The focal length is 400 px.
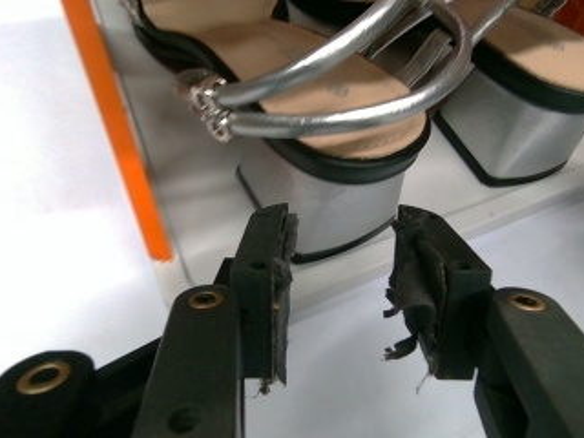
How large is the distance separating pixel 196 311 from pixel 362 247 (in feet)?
0.299

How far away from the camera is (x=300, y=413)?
0.127 meters

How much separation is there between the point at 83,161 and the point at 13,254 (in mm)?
47

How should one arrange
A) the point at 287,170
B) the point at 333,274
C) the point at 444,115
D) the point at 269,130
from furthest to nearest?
the point at 444,115, the point at 333,274, the point at 287,170, the point at 269,130

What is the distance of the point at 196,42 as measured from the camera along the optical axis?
14.7cm

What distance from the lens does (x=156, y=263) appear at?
5.43 inches

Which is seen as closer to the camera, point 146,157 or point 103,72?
point 103,72

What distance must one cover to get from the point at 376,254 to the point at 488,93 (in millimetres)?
83

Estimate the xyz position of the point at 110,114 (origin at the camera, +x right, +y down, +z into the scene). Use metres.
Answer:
(-0.053, -0.031, 0.118)

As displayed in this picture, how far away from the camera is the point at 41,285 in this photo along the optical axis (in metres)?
0.142

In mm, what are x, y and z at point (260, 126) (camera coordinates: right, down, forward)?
(-8, -23, 98)

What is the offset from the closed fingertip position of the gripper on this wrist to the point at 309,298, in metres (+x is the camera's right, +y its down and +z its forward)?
(-0.009, 0.021, 0.029)

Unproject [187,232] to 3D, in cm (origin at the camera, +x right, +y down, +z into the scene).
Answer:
(-3.9, 0.5, 14.9)

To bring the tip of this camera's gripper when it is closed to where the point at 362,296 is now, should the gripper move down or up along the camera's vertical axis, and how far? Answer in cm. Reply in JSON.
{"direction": "down", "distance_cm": 2.2}

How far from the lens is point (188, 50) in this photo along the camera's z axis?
150mm

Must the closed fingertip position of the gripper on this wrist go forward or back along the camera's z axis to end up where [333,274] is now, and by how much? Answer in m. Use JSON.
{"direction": "forward", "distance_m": 0.031}

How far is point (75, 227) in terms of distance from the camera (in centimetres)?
15.6

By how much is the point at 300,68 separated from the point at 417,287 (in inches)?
2.34

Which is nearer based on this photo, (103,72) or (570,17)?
(103,72)

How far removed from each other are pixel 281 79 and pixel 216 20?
79 mm

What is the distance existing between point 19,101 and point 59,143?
0.035 meters

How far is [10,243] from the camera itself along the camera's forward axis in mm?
150

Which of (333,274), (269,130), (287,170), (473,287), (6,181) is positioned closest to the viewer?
(473,287)

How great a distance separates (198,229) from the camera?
0.151m

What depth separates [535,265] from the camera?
167 millimetres

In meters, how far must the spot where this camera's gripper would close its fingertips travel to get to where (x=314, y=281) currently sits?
0.033

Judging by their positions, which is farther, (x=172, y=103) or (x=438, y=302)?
(x=172, y=103)
